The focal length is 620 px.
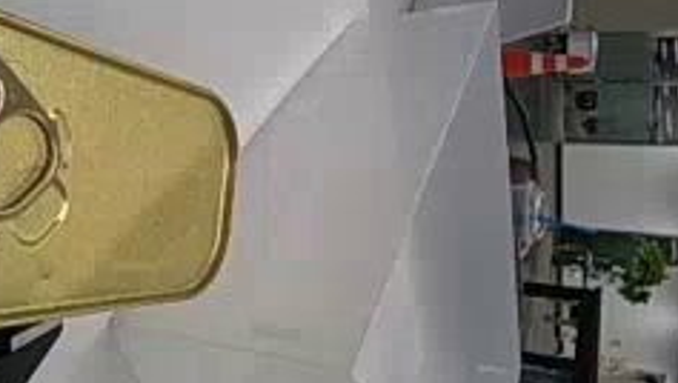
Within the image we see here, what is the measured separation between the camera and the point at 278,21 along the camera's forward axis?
12.36 inches

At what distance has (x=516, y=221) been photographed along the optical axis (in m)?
0.97

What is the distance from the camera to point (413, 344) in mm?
538

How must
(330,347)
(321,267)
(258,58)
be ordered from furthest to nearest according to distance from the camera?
(258,58)
(321,267)
(330,347)

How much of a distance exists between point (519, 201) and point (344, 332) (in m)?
0.83

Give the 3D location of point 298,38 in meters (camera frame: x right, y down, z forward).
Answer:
(-0.022, -0.084, 0.335)

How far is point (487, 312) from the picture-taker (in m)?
0.52

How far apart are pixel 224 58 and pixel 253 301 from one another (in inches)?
4.72

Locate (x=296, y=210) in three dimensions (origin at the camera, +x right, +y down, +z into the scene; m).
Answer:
(-0.017, 0.007, 0.237)

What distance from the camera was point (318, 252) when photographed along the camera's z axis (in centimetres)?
21.3

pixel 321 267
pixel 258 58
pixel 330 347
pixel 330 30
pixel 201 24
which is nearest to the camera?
pixel 330 347

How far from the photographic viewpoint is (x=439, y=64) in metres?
0.31

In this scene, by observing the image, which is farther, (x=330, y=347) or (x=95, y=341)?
(x=95, y=341)

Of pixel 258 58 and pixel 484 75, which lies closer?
pixel 258 58

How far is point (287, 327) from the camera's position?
0.19 m

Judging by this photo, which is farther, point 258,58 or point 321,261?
point 258,58

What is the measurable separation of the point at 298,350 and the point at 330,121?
13.7cm

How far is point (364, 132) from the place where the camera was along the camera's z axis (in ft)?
0.89

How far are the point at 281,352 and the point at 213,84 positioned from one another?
0.13 metres

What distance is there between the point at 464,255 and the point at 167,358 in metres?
0.32

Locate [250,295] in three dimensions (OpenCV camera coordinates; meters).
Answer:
(-0.029, 0.034, 0.204)

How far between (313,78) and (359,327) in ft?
0.61

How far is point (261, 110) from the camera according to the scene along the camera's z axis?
30.5 cm
